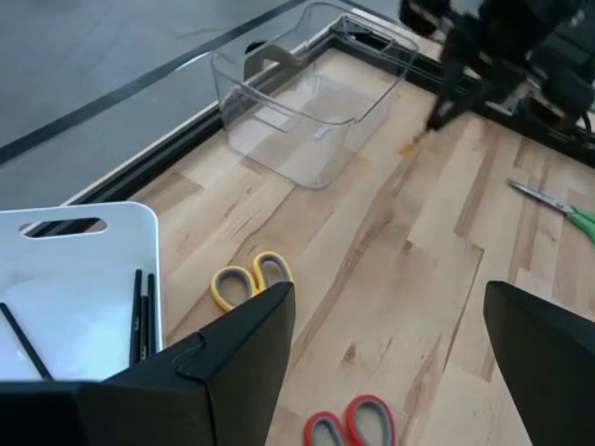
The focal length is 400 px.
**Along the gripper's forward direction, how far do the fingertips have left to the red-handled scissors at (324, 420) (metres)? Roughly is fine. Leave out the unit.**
0.15

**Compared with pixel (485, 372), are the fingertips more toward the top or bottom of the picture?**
top

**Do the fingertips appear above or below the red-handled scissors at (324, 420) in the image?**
above

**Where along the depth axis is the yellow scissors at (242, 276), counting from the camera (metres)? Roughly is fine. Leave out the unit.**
0.38

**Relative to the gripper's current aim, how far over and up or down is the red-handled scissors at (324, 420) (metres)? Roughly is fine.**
left: 0.04 and down: 0.20

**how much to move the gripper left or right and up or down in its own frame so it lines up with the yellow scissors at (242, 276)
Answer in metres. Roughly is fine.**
left: 0.12 and down: 0.12

